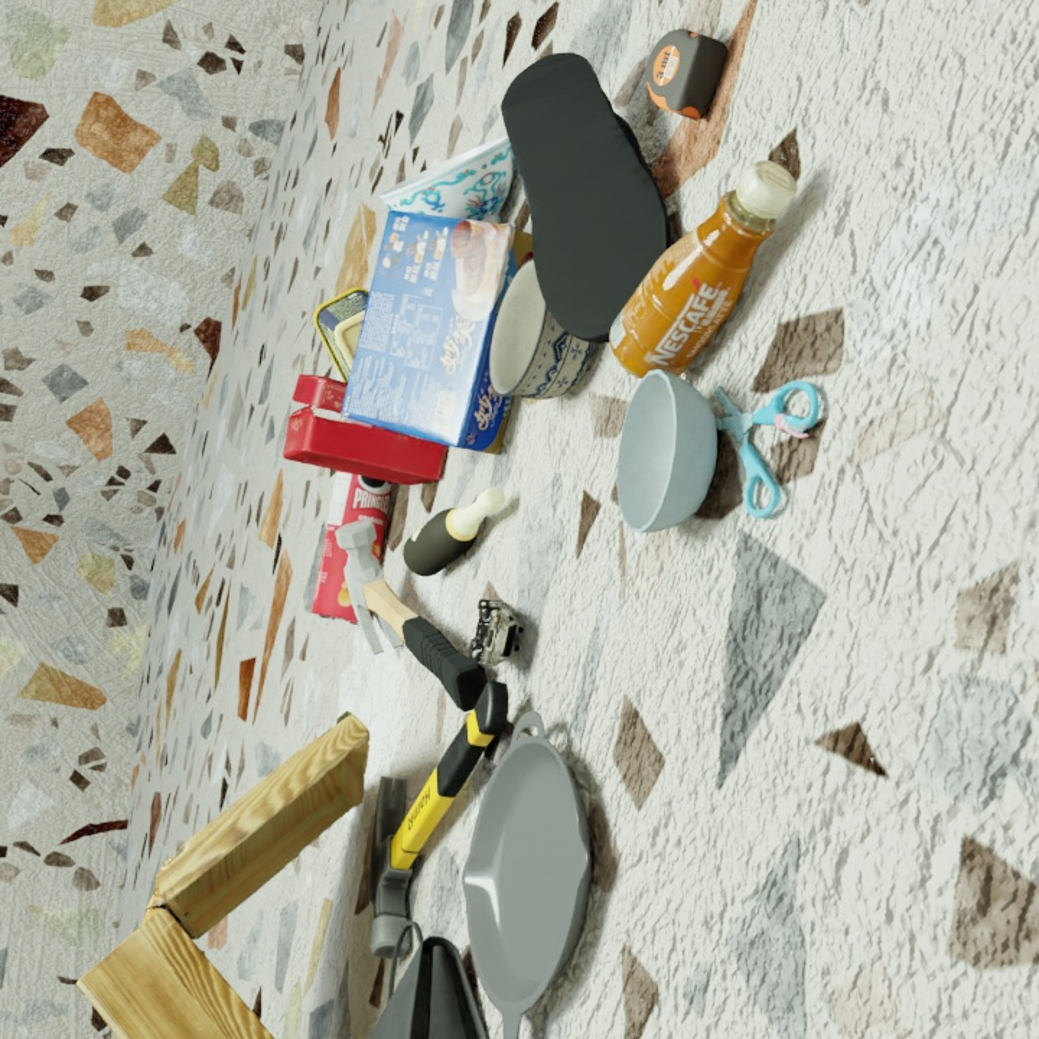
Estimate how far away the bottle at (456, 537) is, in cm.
123.4
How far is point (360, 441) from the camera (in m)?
1.361
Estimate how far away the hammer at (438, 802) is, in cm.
115.2
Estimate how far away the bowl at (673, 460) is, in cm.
85.7
